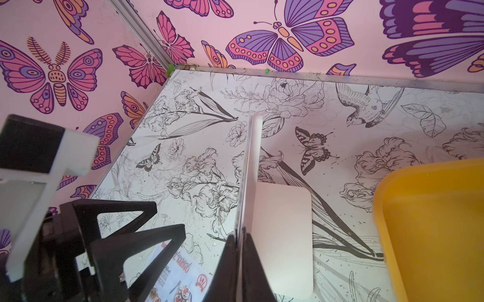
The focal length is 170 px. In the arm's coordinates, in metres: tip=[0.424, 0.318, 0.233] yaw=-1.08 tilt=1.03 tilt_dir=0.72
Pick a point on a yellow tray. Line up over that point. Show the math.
Yellow tray: at (429, 198)
Where the gripper would land: (286, 251)
Error right in the image ≈ 0.199 m
Error up in the image ≈ 0.059 m
Image right, in the arm's axes = (cos(yaw), sin(yaw)) = (cos(-1.08), sin(-1.08)) = (0.471, -0.882)
Image up, in the arm's axes = (-sin(yaw), cos(yaw)) = (0.882, 0.471)
Move = error right × image right + error up × image up = 0.199 × (0.471, -0.882) + 0.059 × (0.882, 0.471) = (0.146, -0.148) m
New position = tip + move = (0.424, 0.318) + (0.146, -0.148) = (0.570, 0.170) m
Distance to move = √(0.146² + (-0.148)²) = 0.208 m
Lined up before moving (within 0.02 m)? 0.208 ≥ 0.02, so no
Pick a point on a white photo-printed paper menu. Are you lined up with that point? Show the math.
White photo-printed paper menu: at (184, 281)
Where the gripper would land: (286, 251)
Error right in the image ≈ -0.189 m
Error up in the image ≈ -0.043 m
Image right, in the arm's axes = (cos(yaw), sin(yaw)) = (cos(-1.08), sin(-1.08)) = (0.471, -0.882)
Image up, in the arm's axes = (-sin(yaw), cos(yaw)) = (0.882, 0.471)
Move = error right × image right + error up × image up = -0.189 × (0.471, -0.882) + (-0.043) × (0.882, 0.471) = (-0.127, 0.146) m
New position = tip + move = (0.424, 0.318) + (-0.127, 0.146) = (0.297, 0.464) m
Distance to move = √((-0.127)² + 0.146²) = 0.194 m
Lined up (within 0.02 m)? 0.194 ≥ 0.02, so no
